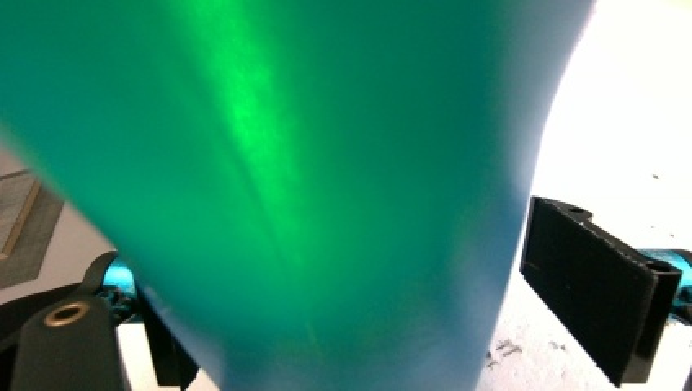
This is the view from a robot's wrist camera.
Q: Find the distance between the point at (510,305) and the camera. No need to be exact.
A: 15 cm.
Q: How far is it from the point at (545,284) over to the point at (614,41)? No need to be exact.
A: 32 cm.
Q: From the camera's point of view, which is nearer: the point at (666,46) or the point at (49,279)?
A: The point at (666,46).
Q: Which lies at the greater depth: the point at (629,212) or the point at (614,41)?
A: The point at (614,41).
Q: Out of the point at (545,284) and the point at (622,175), which one is the farther away?
A: The point at (622,175).
Q: Say how far the point at (622,175) is from the point at (510,305). No need to be exact.
A: 11 cm.
